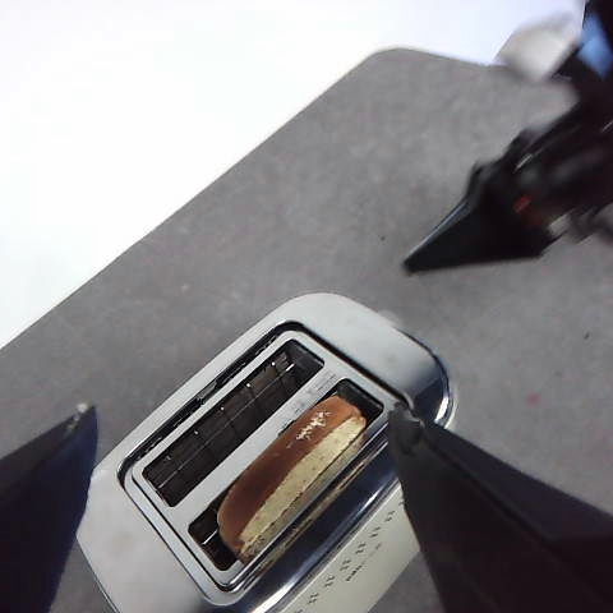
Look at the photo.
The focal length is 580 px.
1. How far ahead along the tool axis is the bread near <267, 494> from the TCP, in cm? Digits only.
14.0
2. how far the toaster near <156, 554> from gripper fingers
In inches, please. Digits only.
9.8
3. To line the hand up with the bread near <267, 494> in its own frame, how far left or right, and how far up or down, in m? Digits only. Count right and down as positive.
[0.012, 0.131]
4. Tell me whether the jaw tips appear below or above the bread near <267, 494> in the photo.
above
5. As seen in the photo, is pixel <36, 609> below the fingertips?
yes
